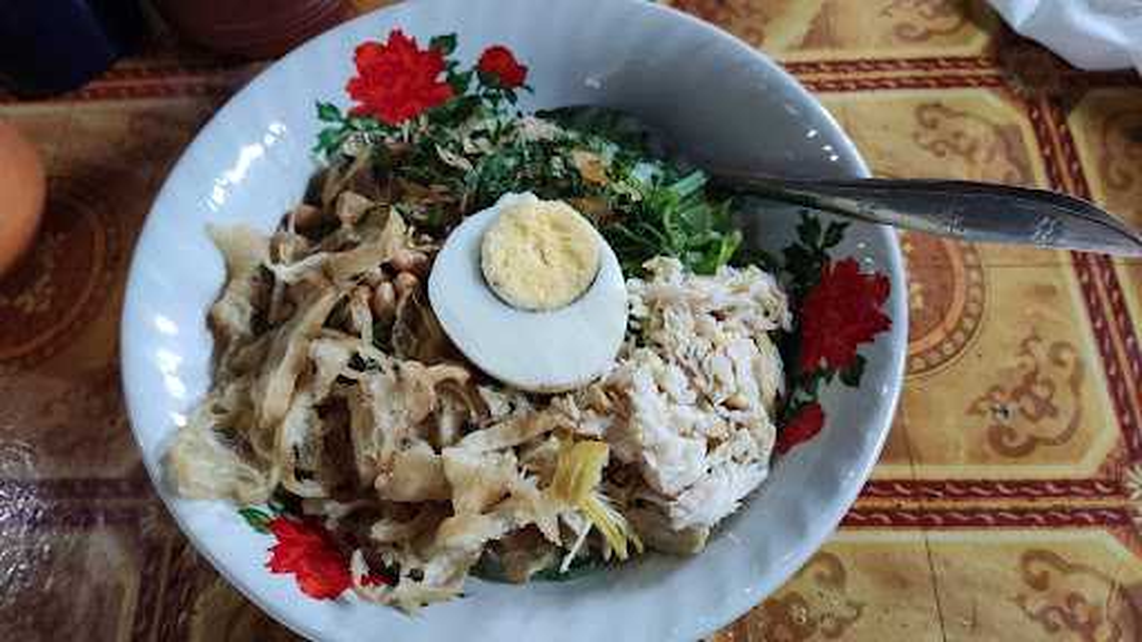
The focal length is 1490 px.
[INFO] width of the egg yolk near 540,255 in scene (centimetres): 2.8
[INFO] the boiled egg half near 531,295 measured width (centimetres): 4.3
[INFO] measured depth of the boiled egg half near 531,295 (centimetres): 35.6
